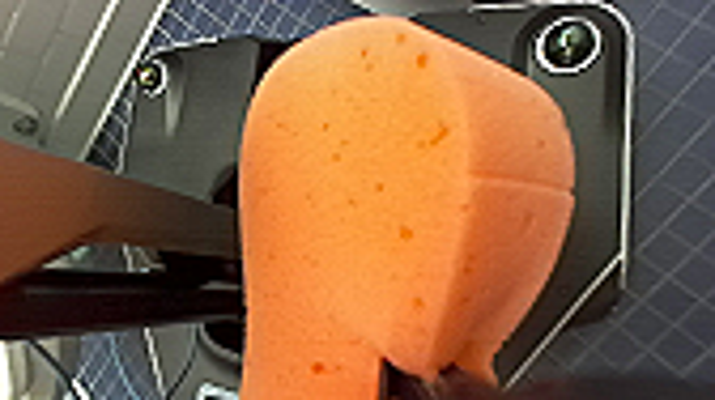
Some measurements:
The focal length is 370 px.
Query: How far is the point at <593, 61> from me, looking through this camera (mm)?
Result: 348 mm.
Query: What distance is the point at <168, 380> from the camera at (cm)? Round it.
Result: 49 cm.
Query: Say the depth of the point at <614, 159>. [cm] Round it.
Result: 34 cm.
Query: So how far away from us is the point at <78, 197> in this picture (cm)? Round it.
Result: 16 cm.
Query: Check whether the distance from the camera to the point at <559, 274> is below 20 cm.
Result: No.
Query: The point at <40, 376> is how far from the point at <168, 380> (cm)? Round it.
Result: 18 cm.
